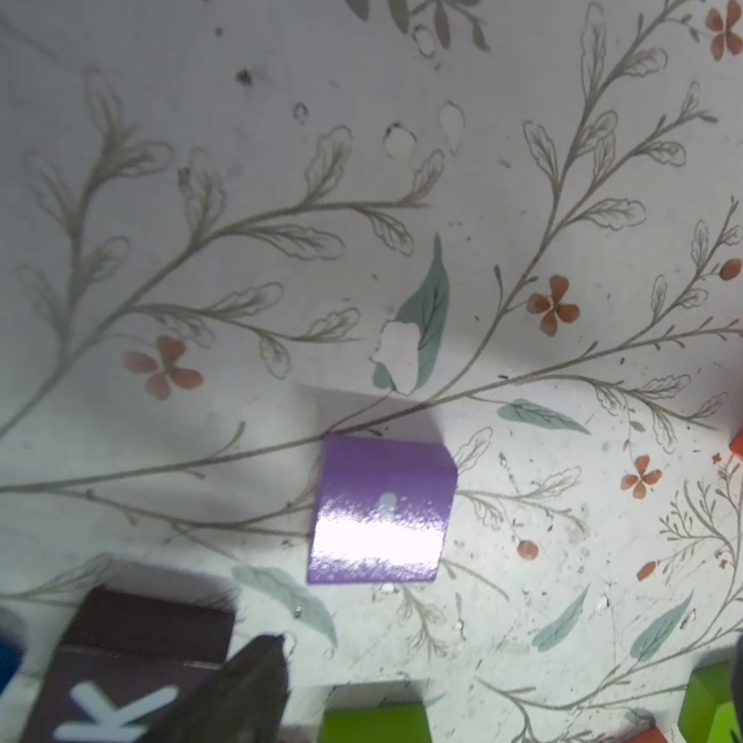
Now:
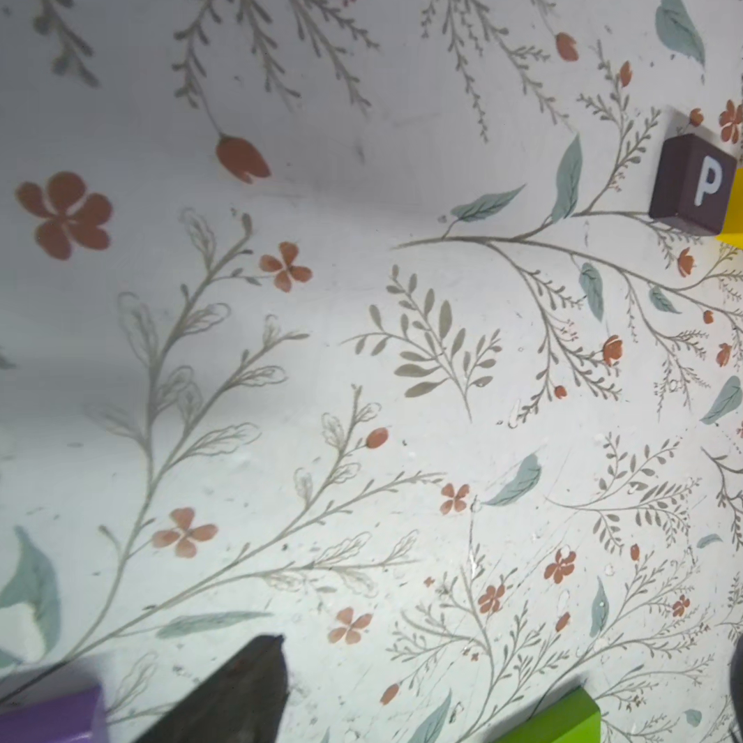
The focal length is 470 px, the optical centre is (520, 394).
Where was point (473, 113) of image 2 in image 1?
out of view
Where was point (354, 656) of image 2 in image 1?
[633, 514]
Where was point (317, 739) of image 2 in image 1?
[577, 591]
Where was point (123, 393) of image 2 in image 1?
[558, 125]
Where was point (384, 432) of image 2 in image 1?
[737, 267]
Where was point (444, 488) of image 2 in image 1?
out of view
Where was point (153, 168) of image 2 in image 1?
out of view
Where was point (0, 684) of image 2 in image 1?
[371, 408]
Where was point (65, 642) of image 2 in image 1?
[431, 385]
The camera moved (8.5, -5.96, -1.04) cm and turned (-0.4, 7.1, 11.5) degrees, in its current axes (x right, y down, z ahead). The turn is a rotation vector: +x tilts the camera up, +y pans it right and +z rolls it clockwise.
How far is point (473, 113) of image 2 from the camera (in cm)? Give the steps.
In image 1: out of view, so can't triangulate
Depth ≈ 15.0 cm
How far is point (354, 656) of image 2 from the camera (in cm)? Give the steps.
In image 1: (633, 514)
Lens distortion: small, but non-square pixels can throw off triangulation
Depth ≈ 17.1 cm
